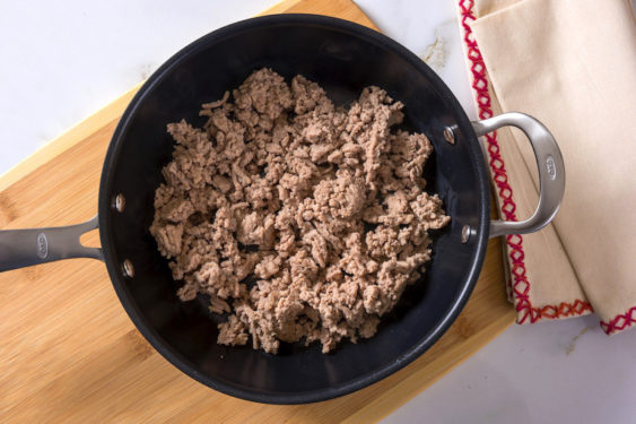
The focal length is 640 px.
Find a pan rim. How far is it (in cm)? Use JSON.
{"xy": [329, 390], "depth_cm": 47.7}
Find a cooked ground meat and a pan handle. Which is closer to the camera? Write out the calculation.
Cooked ground meat: pixel (295, 212), depth ≈ 54.6 cm
Pan handle: pixel (545, 171), depth ≈ 47.4 cm
Depths: 47.4 < 54.6
Answer: pan handle
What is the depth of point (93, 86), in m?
0.575
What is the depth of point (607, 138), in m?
0.533
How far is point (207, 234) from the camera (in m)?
0.543
